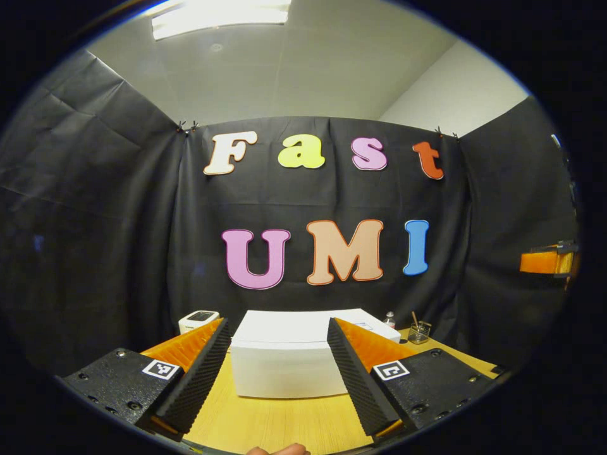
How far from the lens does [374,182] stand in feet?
2.969

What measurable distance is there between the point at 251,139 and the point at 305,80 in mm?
974

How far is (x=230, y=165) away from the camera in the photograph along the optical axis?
0.935 metres

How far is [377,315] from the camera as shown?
0.810m

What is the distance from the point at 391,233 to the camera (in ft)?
2.802

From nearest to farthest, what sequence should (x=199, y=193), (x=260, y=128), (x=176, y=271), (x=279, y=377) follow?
(x=279, y=377)
(x=176, y=271)
(x=199, y=193)
(x=260, y=128)

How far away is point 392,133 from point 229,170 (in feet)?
3.130

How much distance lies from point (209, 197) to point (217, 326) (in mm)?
898

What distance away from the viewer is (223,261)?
2.764 feet

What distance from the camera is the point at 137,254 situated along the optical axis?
1.984ft

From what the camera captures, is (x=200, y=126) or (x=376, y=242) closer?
(x=376, y=242)

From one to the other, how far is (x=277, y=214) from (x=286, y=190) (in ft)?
0.435

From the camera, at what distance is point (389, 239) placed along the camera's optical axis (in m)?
0.849

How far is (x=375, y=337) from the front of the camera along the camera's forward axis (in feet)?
0.357

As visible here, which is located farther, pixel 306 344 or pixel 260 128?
pixel 260 128

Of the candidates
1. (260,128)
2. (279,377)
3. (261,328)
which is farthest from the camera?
(260,128)

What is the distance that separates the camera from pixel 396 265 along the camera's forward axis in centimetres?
83.7

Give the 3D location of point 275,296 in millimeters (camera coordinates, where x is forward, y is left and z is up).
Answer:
(801, 110, -329)

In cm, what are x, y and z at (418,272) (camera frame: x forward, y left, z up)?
(83.7, -55.6, -23.7)

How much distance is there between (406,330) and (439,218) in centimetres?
65.3

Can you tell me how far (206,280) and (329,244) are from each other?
586 mm

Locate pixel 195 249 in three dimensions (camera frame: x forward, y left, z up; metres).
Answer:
(0.837, 0.497, -0.119)

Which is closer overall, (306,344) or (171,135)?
(306,344)
